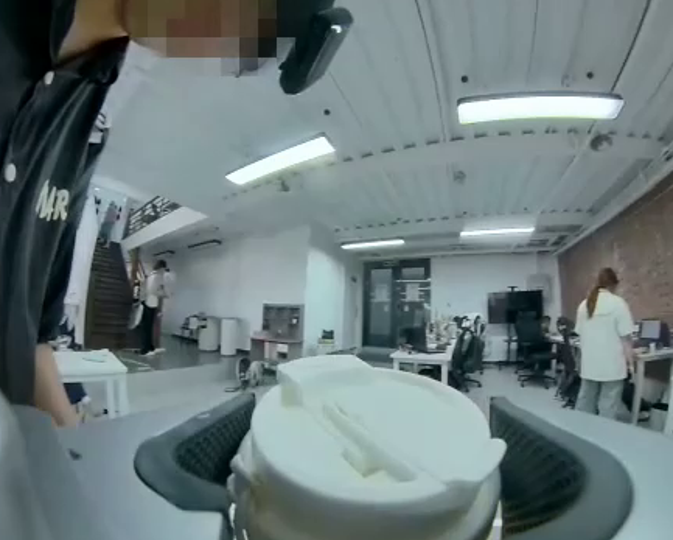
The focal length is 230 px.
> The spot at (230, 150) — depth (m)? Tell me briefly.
The estimated depth of the spot at (230, 150) from the camera is 2.509 m.
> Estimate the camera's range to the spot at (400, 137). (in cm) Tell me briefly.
From the viewpoint of this photo, the spot at (400, 137) is 219.5 cm away.
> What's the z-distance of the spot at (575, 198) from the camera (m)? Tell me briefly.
The spot at (575, 198) appears at a camera distance of 2.418 m.
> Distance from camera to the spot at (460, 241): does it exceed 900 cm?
nope
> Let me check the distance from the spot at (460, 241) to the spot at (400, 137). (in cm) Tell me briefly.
The estimated distance from the spot at (400, 137) to the spot at (460, 241) is 296.7 cm.
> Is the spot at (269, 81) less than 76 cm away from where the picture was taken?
nope
